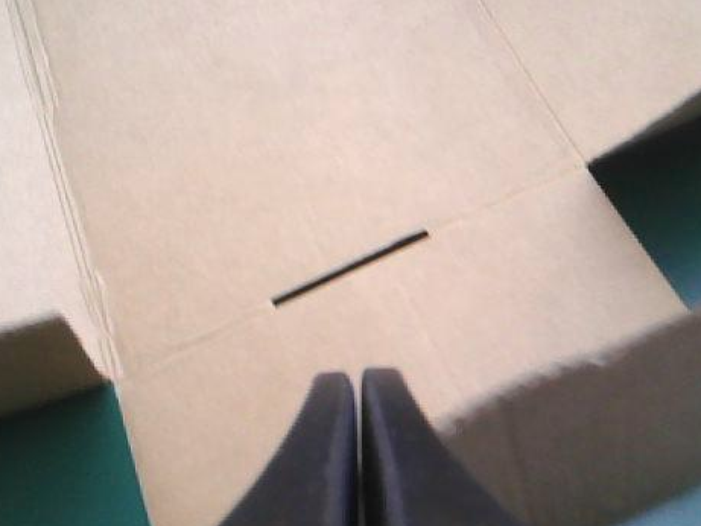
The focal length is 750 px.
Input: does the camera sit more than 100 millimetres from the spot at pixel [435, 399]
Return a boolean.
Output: true
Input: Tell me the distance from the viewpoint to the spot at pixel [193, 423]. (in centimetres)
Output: around 23 centimetres
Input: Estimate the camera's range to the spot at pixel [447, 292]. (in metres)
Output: around 0.25 metres
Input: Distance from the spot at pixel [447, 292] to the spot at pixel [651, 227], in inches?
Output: around 3 inches
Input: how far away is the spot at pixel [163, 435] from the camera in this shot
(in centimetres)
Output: around 23 centimetres
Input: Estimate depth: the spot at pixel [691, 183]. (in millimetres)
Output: around 267 millimetres
